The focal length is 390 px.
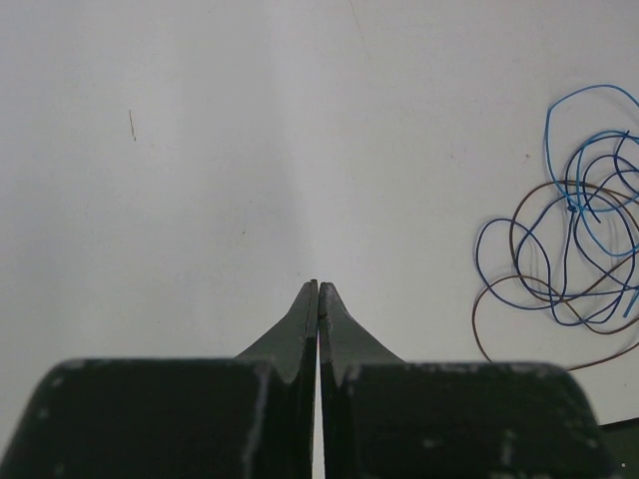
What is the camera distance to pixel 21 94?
30.3cm

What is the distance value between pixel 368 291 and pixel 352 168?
0.105 meters

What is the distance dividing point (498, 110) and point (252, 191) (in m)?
0.228

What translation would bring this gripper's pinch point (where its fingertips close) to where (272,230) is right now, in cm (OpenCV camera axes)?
(-4.0, -2.8, 17.1)

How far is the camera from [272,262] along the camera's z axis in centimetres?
31.9

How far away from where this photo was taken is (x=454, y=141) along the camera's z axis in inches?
13.30

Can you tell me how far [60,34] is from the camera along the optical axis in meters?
0.307

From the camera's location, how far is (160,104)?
31.3cm

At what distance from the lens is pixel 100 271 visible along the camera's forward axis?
30.5 centimetres

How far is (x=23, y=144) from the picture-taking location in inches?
11.88

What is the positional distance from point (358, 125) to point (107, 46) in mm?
213

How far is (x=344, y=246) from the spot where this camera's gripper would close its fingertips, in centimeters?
17.8

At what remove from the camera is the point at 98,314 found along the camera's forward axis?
30.4 centimetres

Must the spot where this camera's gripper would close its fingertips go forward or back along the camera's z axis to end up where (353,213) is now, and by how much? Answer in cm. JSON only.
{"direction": "forward", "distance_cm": 17.8}

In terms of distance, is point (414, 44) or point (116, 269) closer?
point (116, 269)

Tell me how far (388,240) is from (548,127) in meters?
0.180

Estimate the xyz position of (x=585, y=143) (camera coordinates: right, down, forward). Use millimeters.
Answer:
(238, -90, 350)

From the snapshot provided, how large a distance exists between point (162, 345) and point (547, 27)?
1.424ft

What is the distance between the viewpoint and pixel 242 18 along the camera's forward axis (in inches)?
12.67

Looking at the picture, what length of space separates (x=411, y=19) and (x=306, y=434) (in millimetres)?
366

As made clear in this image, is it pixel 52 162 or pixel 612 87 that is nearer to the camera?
pixel 52 162

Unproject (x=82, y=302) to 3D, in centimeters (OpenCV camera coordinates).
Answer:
(-18.9, 4.7, 30.3)

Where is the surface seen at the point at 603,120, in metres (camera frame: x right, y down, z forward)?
(0.256, -0.112, 0.353)

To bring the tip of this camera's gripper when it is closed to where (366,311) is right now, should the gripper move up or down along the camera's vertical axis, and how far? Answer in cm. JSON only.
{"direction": "down", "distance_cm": 4.0}
